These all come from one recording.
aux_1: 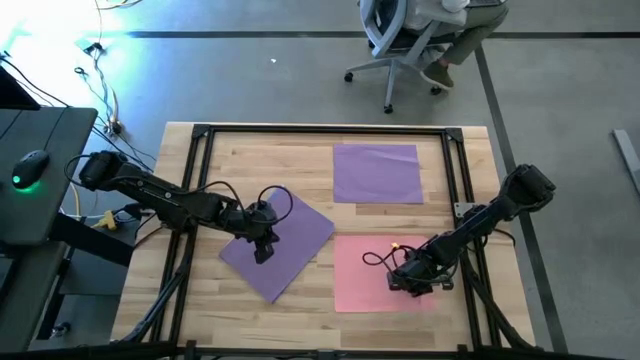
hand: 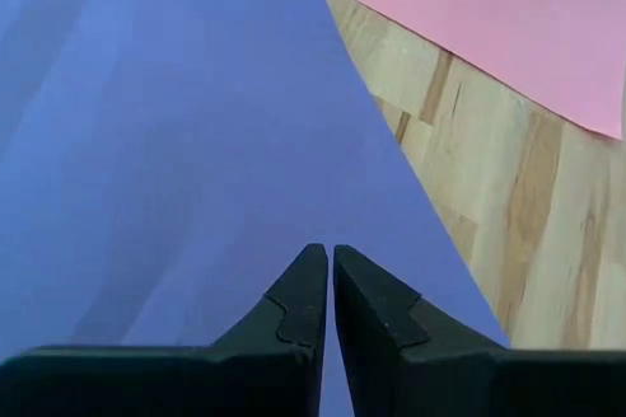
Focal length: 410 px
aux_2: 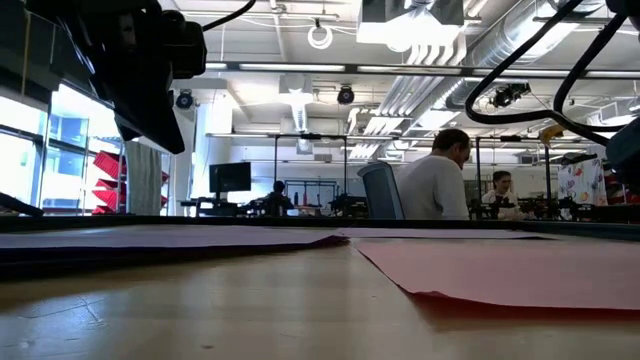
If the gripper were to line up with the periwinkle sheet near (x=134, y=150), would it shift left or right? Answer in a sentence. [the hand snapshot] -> The side of the gripper that the periwinkle sheet near (x=134, y=150) is on is the left.
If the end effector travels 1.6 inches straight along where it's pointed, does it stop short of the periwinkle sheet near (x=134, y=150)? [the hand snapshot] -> Yes.
